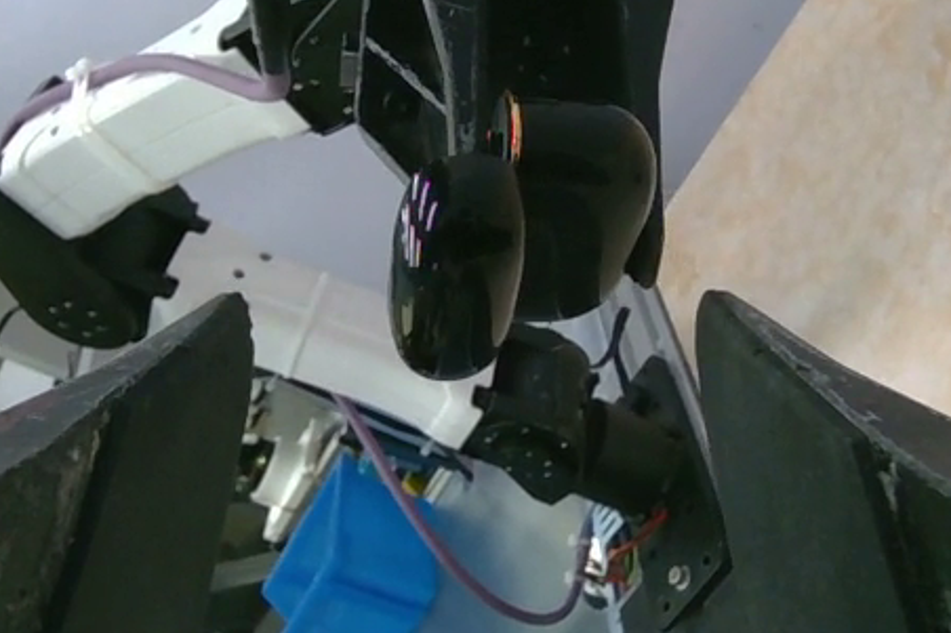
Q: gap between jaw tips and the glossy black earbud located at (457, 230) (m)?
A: 0.014
